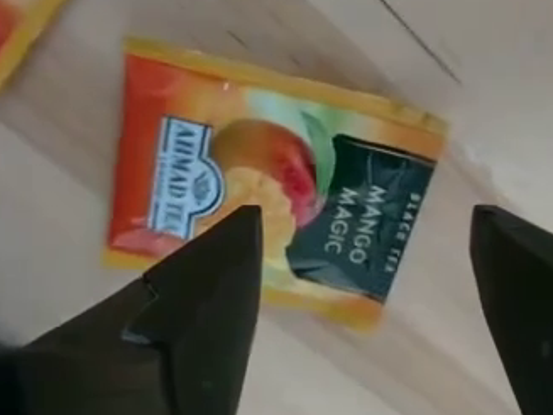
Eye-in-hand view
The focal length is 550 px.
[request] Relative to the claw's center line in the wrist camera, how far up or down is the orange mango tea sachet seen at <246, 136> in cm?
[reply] In the gripper's frame, the orange mango tea sachet seen at <246, 136> sits relative to its pointing line, up or down, at 1.0 cm up.
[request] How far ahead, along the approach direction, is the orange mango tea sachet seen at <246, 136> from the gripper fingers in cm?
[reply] In the pointing direction, the distance still to close between the jaws and the orange mango tea sachet seen at <246, 136> is 3.0 cm.
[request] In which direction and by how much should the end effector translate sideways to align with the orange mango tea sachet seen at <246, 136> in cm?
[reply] Laterally, the orange mango tea sachet seen at <246, 136> lies away from the gripper tips by 3.0 cm left.
